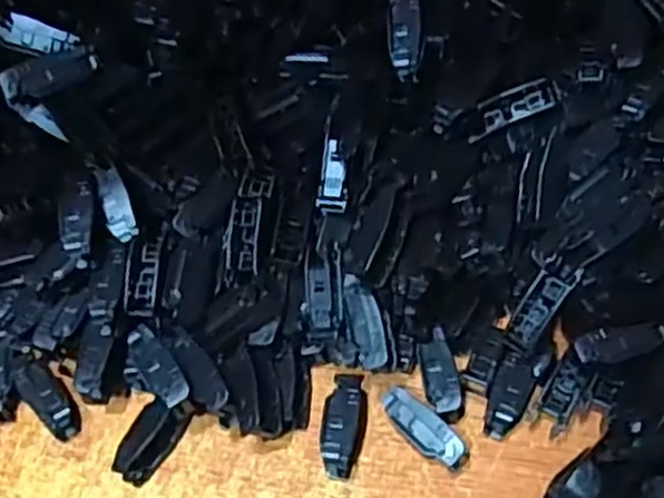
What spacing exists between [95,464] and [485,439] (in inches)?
7.48

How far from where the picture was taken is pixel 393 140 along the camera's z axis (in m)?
0.402

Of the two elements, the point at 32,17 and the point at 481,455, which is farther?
the point at 32,17

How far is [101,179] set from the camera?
1.315 ft

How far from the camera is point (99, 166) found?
1.315 ft

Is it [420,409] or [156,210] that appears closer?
[420,409]

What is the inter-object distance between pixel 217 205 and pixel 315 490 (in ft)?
0.499

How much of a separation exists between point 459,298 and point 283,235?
0.308ft

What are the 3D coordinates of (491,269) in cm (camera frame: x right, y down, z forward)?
(7.8, 1.0, 37.8)

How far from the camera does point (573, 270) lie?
0.368 m

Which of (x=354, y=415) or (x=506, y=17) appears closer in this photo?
(x=354, y=415)

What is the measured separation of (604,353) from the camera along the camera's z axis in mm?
360

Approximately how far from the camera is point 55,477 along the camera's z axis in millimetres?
374

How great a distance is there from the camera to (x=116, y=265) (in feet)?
1.264

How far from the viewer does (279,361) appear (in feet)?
1.257

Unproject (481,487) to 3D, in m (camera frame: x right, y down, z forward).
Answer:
(0.070, 0.112, 0.358)

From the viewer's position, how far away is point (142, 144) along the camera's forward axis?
412 mm

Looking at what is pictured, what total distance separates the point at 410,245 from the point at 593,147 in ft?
0.350

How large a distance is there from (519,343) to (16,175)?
0.852ft

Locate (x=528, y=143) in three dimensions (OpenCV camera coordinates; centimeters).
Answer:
(9.8, -5.2, 39.1)

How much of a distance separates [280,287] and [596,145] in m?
0.173
